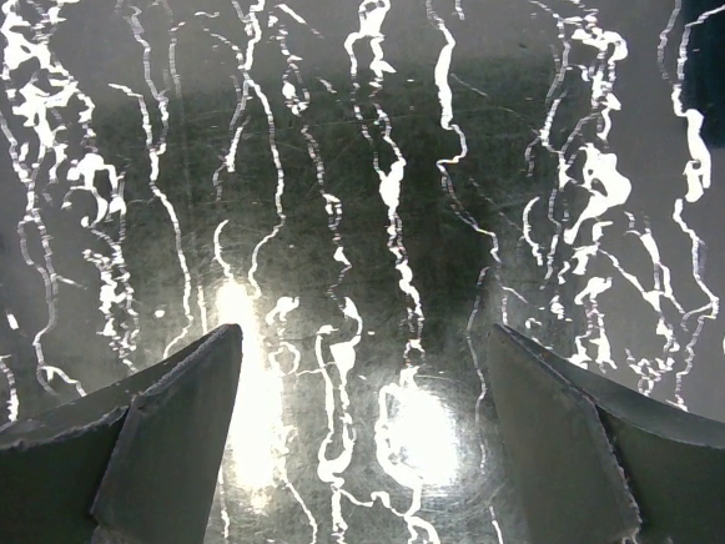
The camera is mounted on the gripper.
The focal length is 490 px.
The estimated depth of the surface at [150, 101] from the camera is 30.3cm.
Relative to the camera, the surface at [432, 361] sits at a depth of 30.3cm.
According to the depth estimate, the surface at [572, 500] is 8.9cm from the camera.
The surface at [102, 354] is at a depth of 32.1cm.
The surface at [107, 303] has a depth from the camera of 31.7cm.
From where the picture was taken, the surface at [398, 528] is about 31.6cm away.
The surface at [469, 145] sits 29.0cm from the camera.
